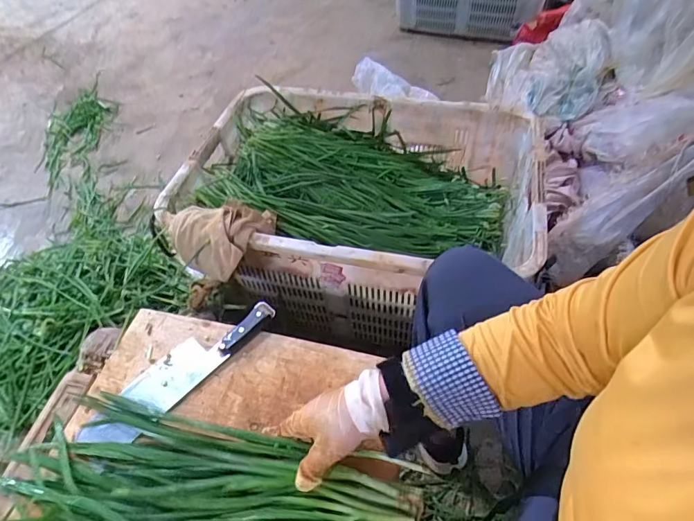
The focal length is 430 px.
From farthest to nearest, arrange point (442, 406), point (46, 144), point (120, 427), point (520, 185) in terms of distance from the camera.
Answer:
1. point (46, 144)
2. point (520, 185)
3. point (120, 427)
4. point (442, 406)

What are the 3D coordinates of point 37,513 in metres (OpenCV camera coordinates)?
(-0.333, 0.271, 0.464)

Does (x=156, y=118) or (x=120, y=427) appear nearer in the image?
(x=120, y=427)

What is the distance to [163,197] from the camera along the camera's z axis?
31.59 inches

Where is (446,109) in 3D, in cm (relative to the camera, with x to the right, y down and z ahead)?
(22.5, -34.3, 97.8)

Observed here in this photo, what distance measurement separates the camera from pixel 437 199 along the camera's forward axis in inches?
38.18

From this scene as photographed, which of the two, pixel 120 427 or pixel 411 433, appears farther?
pixel 120 427

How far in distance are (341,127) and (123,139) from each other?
942mm

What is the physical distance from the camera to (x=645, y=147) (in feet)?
3.322

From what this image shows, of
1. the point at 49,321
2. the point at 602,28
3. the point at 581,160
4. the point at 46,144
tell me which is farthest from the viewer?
the point at 46,144

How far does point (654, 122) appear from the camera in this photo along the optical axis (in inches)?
41.04

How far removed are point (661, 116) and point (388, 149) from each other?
25.83 inches

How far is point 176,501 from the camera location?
0.447 meters

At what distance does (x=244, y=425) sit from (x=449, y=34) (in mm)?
2593

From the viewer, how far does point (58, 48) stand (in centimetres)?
190.3

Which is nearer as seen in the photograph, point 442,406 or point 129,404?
point 442,406

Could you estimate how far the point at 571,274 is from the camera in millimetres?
1019

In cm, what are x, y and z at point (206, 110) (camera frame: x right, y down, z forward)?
(-51.7, -55.3, 159.1)

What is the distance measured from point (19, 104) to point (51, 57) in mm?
326

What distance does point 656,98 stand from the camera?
3.556 feet

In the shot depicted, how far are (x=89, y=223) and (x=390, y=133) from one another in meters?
0.915

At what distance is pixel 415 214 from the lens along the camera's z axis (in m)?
0.957

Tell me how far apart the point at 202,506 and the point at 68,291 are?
53.0 cm
